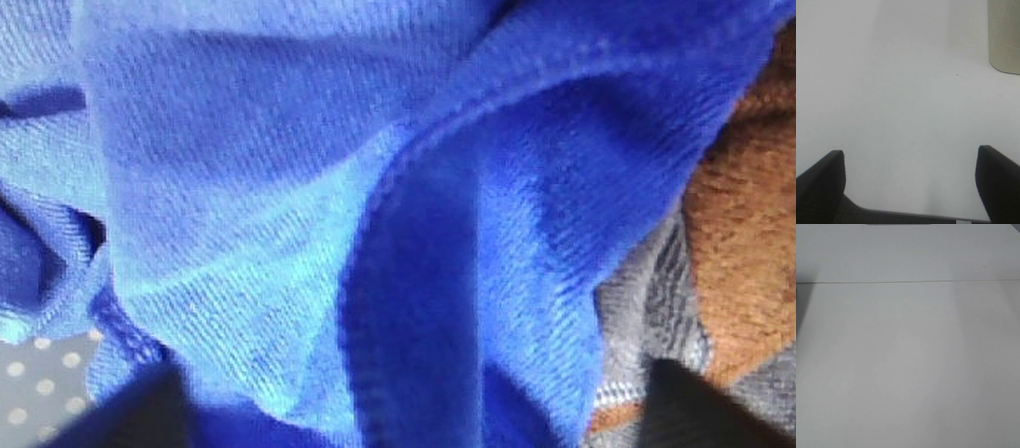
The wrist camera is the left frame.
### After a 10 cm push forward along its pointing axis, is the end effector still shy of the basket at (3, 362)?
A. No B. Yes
A. No

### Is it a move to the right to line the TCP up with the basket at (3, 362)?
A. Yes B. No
B. No

